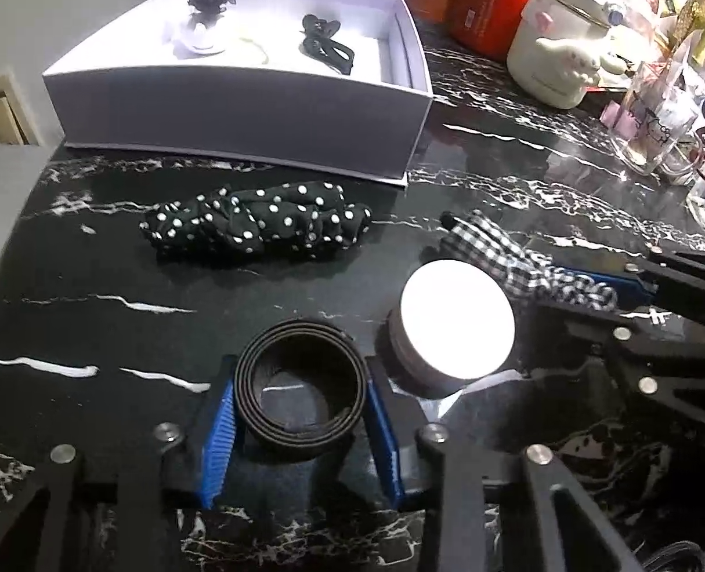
Ranking the open white box at (243,111) and the black bow at (325,45) by depth, the farther comes out as the black bow.
The pale lid at (455,327) lies at roughly 5.1 inches from the camera.
A straight line from the point at (546,265) to the pale lid at (455,327) would be 2.5 inches long.
The z-distance from the camera to the point at (546,265) is 6.0 inches.
distance from the black bow at (325,45) to the open white box at (243,111) is roughly 5.6 inches
From the lens, the black marble table at (93,269) is about 5.3 inches away.
From the black marble table at (93,269) to the point at (484,354) it is 6.9 inches.
